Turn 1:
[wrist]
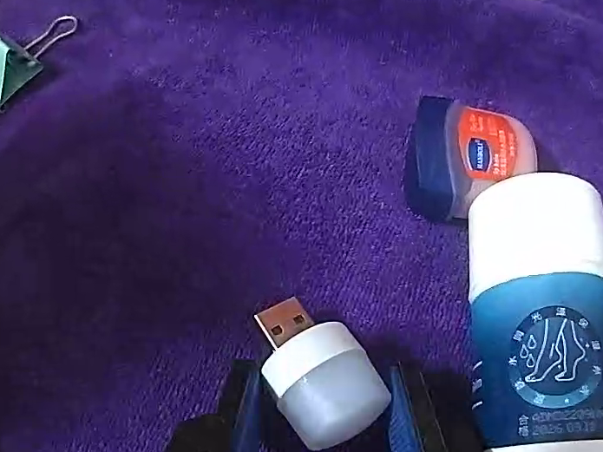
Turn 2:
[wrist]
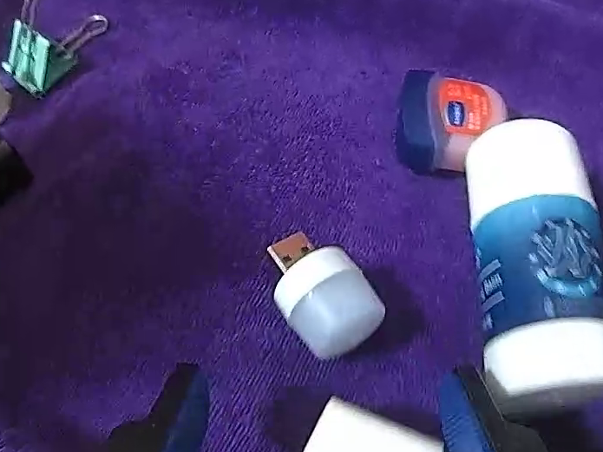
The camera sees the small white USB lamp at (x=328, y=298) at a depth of 5.2 inches.
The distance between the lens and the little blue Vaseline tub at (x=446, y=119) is 6.3 inches.
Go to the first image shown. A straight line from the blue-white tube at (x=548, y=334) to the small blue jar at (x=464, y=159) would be 2.2 inches long.
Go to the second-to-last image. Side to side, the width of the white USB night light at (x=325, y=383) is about 0.8 inches.
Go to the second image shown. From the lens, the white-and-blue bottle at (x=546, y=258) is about 4.7 inches away.
